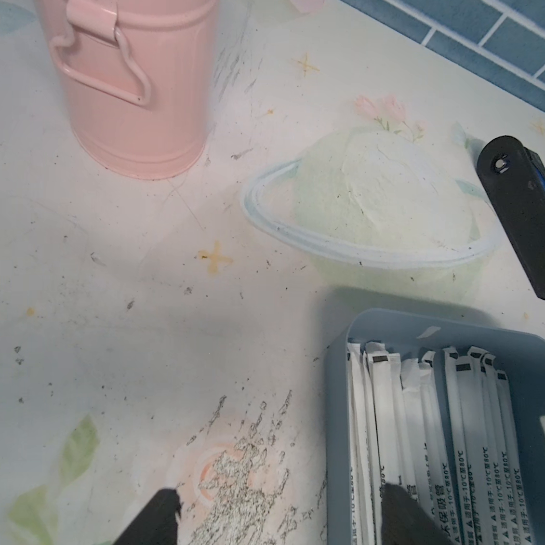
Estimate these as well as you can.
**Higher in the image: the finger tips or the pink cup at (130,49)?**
The pink cup at (130,49) is higher in the image.

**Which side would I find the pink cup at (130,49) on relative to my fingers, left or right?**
The pink cup at (130,49)? left.

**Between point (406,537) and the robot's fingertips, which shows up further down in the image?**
In the image, point (406,537) appears further down.

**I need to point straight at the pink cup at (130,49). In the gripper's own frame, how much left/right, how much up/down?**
The gripper should go 6.8cm to the left and 11.9cm up.

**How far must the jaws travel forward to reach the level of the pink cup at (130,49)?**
11.9cm in the pointing direction.

